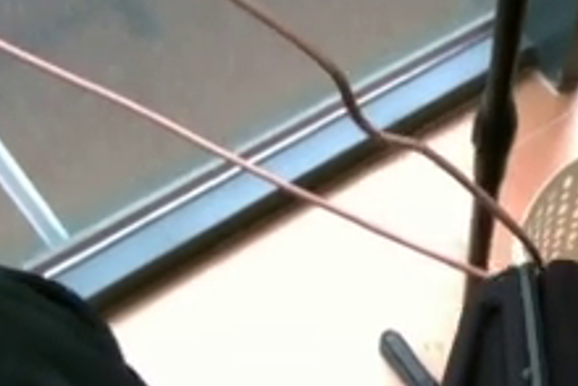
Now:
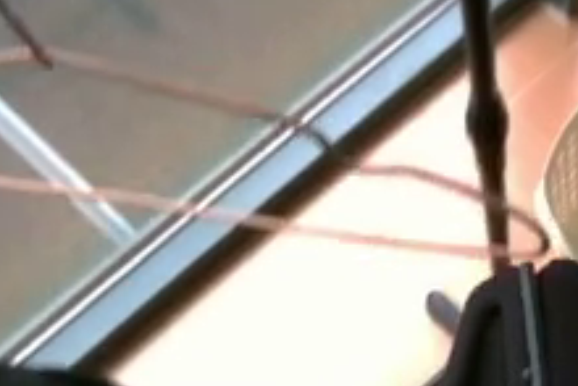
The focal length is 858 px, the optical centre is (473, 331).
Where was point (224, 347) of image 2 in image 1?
[164, 355]
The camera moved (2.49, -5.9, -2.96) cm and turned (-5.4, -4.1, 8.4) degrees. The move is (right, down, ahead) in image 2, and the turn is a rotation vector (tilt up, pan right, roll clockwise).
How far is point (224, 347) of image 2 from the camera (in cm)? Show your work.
In image 1: (164, 355)
Lens distortion: small
With the camera's turn undone = (164, 355) rotated by (5.4, 4.1, -8.4) degrees = (232, 314)
Parallax in y = 314 - 347 = -33 px
Pixels from centre = 314 - 331 = -17 px
Depth = (focal length * move down - pixels from centre * move ahead) / parallax = (858 * (-5.9) - (-17) * (-2.96)) / (-33) = (-5062.2 - 50.32) / (-33) = -5112.52 / (-33) = 154.9 cm
